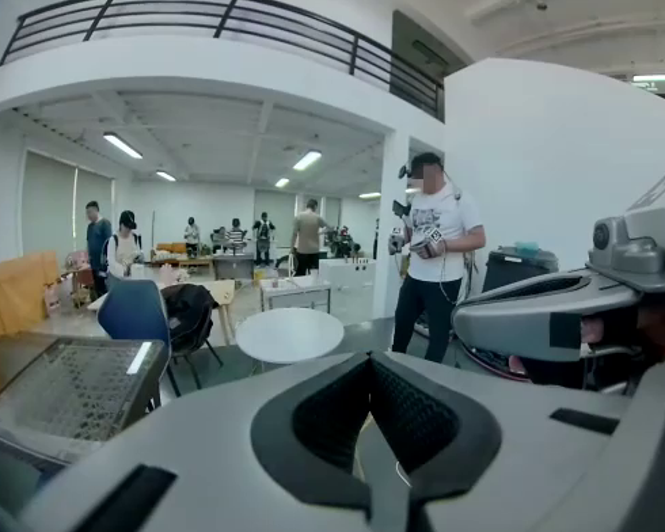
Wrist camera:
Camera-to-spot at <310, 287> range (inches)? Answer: 86.3
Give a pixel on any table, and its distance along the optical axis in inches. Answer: <289, 334>, 39.8 in
